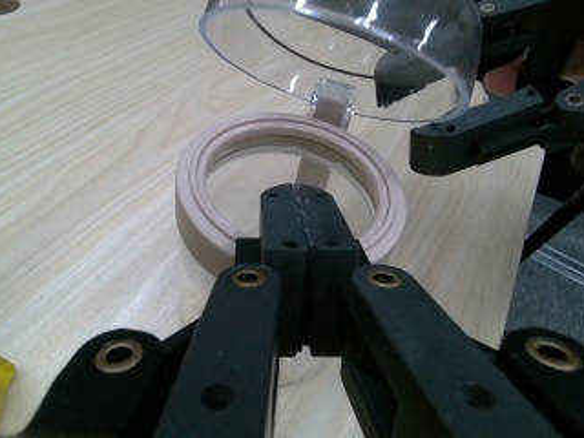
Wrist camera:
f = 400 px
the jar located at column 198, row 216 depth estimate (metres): 0.11
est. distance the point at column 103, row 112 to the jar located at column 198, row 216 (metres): 0.23
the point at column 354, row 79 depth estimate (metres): 0.17
